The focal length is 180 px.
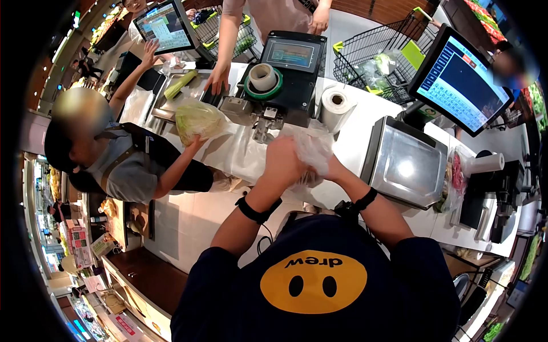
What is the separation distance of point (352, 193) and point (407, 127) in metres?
0.523

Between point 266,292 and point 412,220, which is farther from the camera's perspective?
point 412,220

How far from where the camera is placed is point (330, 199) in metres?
0.765

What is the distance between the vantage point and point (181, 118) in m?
0.577

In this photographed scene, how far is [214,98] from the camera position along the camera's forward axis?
0.782 meters

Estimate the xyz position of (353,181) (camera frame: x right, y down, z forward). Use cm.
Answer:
(16.3, 2.8, 40.0)

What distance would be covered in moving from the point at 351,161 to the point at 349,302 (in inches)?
27.20

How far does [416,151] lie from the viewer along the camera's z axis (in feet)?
1.854

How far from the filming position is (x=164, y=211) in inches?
64.51

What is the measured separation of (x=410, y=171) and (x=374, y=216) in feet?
1.150

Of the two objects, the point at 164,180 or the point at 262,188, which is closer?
the point at 262,188

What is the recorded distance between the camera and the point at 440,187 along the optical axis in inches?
20.54

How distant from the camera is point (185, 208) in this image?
162.9 cm

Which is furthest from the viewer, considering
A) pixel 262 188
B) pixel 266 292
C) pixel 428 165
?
pixel 428 165

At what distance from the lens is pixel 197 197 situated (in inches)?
66.00

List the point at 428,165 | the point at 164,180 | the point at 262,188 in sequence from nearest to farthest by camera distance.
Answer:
the point at 262,188 < the point at 428,165 < the point at 164,180

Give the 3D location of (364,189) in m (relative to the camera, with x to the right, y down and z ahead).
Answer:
(0.189, 0.047, 0.390)

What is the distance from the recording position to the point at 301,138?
0.299 metres

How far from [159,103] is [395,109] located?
1.251m

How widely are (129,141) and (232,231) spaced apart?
0.556 metres

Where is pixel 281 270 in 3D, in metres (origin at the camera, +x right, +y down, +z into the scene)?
(-0.008, 0.177, 0.272)

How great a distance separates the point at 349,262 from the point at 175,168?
72.5cm

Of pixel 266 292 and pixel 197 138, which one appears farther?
pixel 197 138
